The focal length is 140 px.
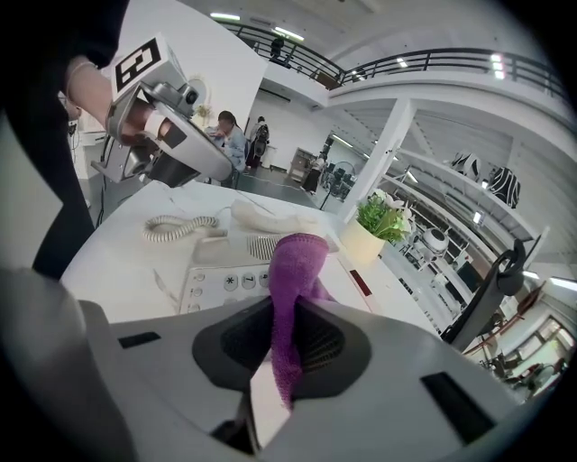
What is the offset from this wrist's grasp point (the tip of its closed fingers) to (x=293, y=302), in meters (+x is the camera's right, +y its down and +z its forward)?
(0.011, 0.002, -0.012)

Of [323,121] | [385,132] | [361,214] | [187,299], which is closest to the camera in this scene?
[187,299]

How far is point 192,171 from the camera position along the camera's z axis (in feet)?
0.420

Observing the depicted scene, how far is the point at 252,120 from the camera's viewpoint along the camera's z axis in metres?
3.369

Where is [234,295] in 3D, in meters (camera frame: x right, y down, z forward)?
(-0.052, 0.065, 0.121)

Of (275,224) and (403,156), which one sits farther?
(403,156)

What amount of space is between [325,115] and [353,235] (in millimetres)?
5087

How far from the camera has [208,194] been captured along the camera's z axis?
13.13 inches

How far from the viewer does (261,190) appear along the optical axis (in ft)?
9.340

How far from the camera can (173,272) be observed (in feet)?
0.457

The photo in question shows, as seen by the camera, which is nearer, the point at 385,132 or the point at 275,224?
the point at 275,224

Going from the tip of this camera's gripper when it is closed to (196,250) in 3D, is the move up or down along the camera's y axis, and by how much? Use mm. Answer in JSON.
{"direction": "up", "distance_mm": 25}

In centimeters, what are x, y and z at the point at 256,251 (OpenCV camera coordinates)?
(-4.1, 2.9, 17.3)

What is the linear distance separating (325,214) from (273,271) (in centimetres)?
48.7

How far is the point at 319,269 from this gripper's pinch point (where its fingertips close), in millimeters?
39

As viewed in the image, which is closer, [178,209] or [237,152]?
[178,209]

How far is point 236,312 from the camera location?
7.2 cm

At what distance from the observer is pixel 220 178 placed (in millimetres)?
130

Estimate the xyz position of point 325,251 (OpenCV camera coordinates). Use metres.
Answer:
(0.033, 0.020, 0.119)

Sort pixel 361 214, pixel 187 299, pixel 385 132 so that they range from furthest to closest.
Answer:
pixel 385 132
pixel 361 214
pixel 187 299

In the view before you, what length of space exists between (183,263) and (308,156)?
16.693 feet

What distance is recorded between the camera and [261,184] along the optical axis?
123.77 inches

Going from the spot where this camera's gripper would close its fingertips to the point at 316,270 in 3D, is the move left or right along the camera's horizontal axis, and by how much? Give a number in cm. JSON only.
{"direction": "right", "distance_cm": 3.1}

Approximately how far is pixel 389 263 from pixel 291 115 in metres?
4.635

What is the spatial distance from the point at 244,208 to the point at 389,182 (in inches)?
83.42

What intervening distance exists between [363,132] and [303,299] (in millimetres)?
5335

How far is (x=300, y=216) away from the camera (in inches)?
12.86
